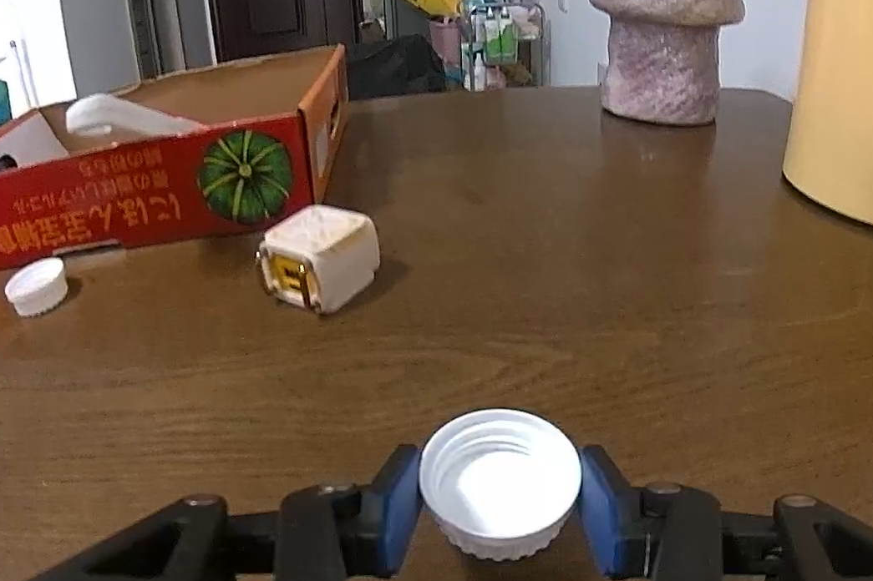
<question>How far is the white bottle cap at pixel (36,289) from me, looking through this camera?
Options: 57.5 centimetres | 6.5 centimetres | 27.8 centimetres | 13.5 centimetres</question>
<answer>27.8 centimetres</answer>
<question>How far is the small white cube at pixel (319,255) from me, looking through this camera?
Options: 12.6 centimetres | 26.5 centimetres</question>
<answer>26.5 centimetres</answer>
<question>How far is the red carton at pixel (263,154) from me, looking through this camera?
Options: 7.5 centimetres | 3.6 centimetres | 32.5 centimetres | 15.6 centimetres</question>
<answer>32.5 centimetres</answer>
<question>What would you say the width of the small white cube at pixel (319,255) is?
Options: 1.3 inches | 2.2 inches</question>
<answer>2.2 inches</answer>
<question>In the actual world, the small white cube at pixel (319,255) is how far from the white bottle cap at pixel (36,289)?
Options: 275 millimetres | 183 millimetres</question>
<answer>183 millimetres</answer>
